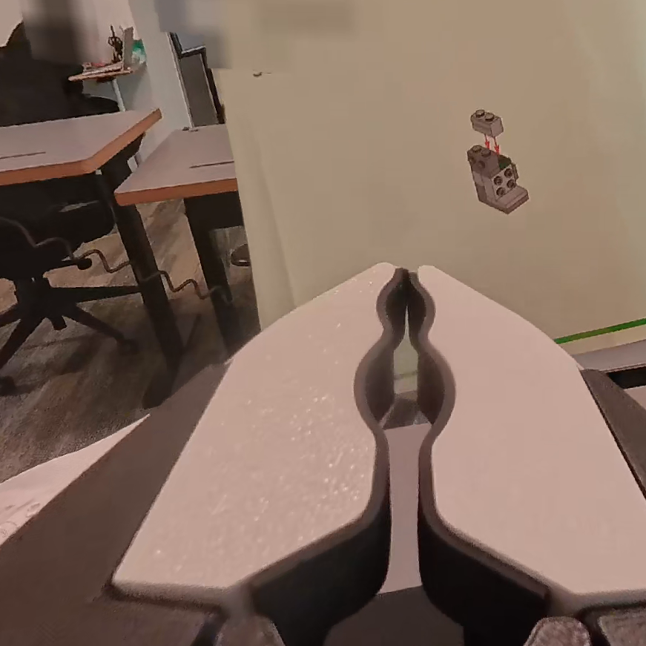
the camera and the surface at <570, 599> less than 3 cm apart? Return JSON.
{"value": false}

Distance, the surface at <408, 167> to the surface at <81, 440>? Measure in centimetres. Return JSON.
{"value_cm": 176}

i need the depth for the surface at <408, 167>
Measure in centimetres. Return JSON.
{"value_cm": 24}

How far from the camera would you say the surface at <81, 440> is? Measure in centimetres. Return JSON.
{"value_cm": 182}

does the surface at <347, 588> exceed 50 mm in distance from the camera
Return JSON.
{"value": true}

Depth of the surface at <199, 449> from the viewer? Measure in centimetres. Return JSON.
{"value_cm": 8}

